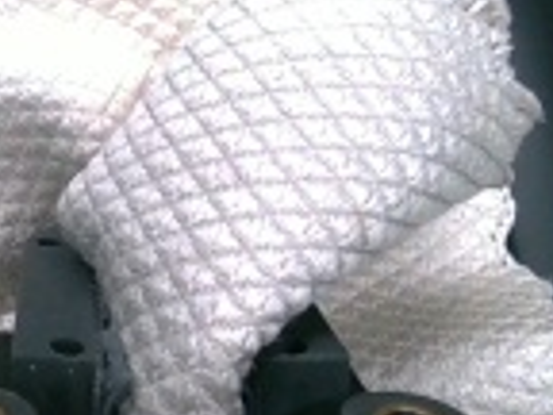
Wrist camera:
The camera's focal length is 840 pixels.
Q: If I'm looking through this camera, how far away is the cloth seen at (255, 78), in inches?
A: From the lens, the cloth seen at (255, 78) is about 3.5 in away.
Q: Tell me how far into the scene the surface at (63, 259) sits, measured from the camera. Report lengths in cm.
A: The surface at (63, 259) is at a depth of 9.8 cm.
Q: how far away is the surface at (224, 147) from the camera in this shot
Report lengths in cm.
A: The surface at (224, 147) lies at roughly 8.8 cm from the camera.
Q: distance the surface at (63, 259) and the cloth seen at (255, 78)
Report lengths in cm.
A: The distance separating the surface at (63, 259) and the cloth seen at (255, 78) is roughly 3.1 cm.
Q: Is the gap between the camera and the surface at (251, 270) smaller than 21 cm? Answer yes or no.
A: Yes.
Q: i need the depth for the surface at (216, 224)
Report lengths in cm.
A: The surface at (216, 224) appears at a camera distance of 8.6 cm.
